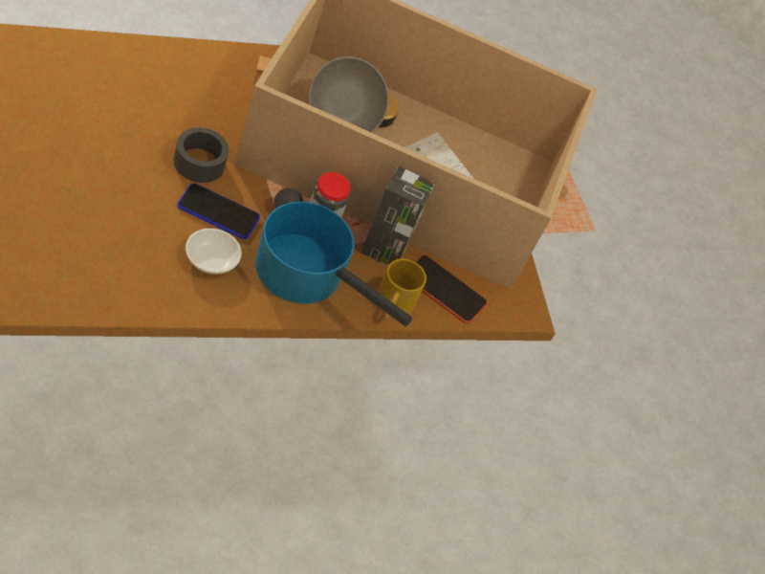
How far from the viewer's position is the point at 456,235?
2613mm

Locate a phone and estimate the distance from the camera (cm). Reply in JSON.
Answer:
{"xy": [450, 292], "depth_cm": 261.3}

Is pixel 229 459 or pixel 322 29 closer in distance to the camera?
pixel 322 29

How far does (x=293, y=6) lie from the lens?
4407 mm

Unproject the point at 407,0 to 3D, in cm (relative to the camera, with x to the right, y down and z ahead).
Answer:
(8.6, -96.7, 457.8)

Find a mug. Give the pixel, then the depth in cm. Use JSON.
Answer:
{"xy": [403, 284], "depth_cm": 259.2}

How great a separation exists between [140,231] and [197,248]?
11.1 cm

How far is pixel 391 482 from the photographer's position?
11.190 feet

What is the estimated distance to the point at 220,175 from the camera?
104.10 inches

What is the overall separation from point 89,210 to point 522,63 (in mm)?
920

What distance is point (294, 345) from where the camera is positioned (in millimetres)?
3588

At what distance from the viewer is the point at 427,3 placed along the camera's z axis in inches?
180.97

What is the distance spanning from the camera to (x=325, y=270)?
256.9cm

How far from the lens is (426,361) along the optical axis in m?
3.67

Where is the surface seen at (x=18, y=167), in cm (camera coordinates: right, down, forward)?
(-67.9, -22.2, 253.0)

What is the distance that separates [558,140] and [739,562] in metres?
1.35

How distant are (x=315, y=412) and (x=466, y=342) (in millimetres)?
514

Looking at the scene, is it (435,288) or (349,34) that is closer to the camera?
(435,288)

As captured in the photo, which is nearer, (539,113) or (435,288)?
(435,288)
